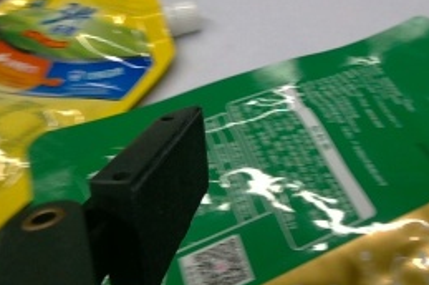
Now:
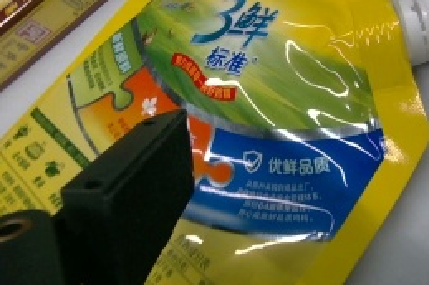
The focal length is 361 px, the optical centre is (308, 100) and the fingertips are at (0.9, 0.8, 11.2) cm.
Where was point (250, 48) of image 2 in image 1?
[79, 24]
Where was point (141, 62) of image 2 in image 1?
out of view
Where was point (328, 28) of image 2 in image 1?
[128, 15]
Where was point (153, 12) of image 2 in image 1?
[8, 15]
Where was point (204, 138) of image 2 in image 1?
[44, 67]
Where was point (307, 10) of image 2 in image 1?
[115, 9]
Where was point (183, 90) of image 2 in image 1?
[31, 46]
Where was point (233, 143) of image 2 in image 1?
[64, 68]
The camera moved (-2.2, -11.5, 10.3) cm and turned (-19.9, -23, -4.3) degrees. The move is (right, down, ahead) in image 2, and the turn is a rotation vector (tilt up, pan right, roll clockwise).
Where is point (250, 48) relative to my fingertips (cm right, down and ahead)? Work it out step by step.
In image 1: (79, 24)
Lens distortion: small
Corrected for the turn = (79, 24) rotated by (19.9, 23, 4.3) degrees = (242, -112)
Shift in y = -112 - 48 = -160 px
Pixels from centre = -112 - 100 = -212 px
Depth = (focal length × move down - pixels from centre × move ahead) / shift = (361 × (-11.5) - (-212) × 10.3) / (-160) = (-4151.5 - (-2183.6)) / (-160) = -1967.9 / (-160) = 12.3 cm
Right of the camera = (x - centre x) × depth / focal length = (250 - 308) × 12.3 / 361 = -2.0 cm
Down from the camera = (y - centre y) × depth / focal length = (48 - 100) × 12.3 / 361 = -1.8 cm
From the fingertips = (right, down, depth) - fingertips = (-2.0, -1.8, 12.3) - (0.9, 0.8, 11.2) = (-2.9, -2.6, 1.1) cm
Between the fingers? no
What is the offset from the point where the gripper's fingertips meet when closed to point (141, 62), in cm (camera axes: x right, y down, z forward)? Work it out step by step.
In image 1: out of view, so can't triangulate
Depth by eye ≈ 13.7 cm
Right of the camera = (x - centre x) × depth / focal length = (141 - 308) × 13.7 / 361 = -6.3 cm
Down from the camera = (y - centre y) × depth / focal length = (62 - 100) × 13.7 / 361 = -1.4 cm
From the fingertips = (right, down, depth) - fingertips = (-6.3, -1.4, 13.7) - (0.9, 0.8, 11.2) = (-7.2, -2.2, 2.5) cm
Between the fingers? no
